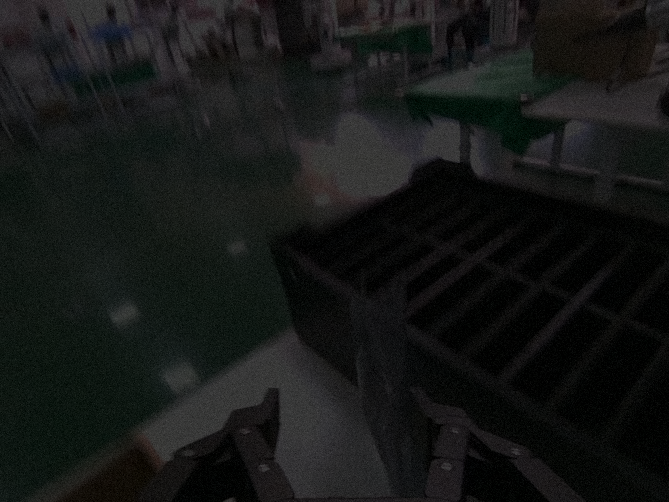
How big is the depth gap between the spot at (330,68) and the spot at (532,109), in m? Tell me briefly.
It's 4.73 m farther away.
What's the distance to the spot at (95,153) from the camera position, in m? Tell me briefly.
The camera is 4.42 m from the spot at (95,153).
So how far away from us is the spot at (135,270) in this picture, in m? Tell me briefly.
2.30 m, roughly.
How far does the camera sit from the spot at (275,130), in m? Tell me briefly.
Depth: 4.21 m.
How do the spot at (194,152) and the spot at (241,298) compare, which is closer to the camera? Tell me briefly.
The spot at (241,298), I think.
